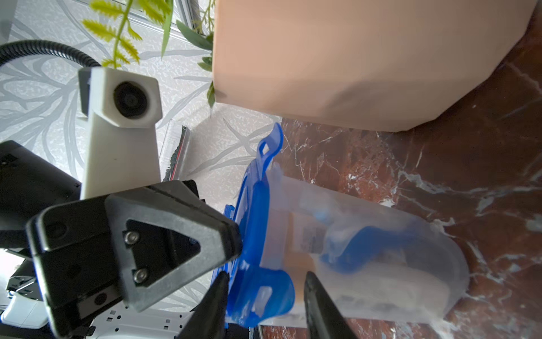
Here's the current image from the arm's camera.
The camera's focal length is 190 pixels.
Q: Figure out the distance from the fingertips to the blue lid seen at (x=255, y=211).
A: Around 3 centimeters
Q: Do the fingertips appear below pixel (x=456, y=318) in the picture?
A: No
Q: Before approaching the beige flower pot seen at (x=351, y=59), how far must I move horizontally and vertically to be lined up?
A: Right: 5 centimeters, up: 9 centimeters
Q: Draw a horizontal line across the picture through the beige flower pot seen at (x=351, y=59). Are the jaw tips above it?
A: No
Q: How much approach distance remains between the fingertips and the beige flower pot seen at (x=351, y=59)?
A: Around 7 centimeters
